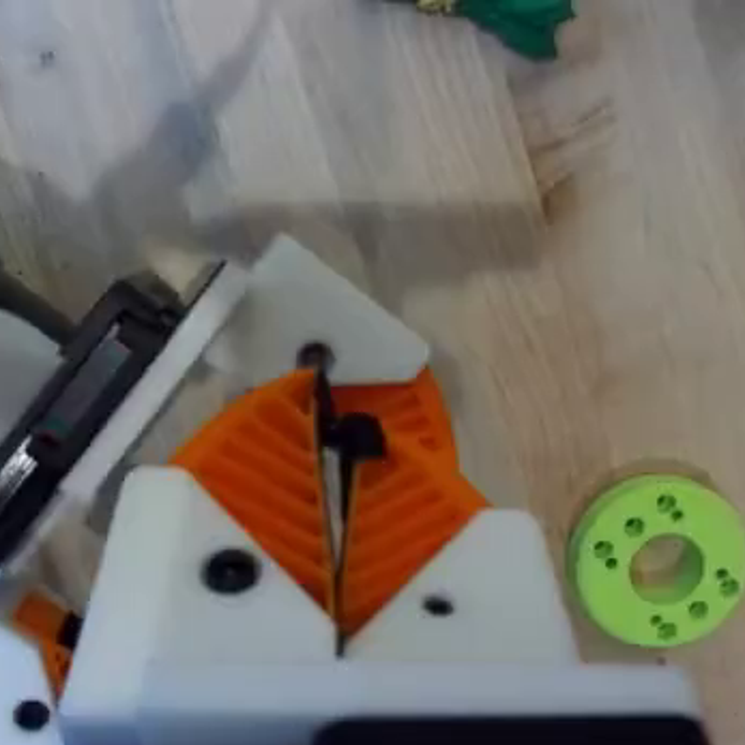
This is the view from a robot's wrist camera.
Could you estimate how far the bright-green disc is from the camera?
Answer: About 39.5 cm
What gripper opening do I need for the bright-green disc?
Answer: About 8.7 cm
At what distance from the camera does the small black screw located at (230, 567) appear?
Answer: About 13.9 cm
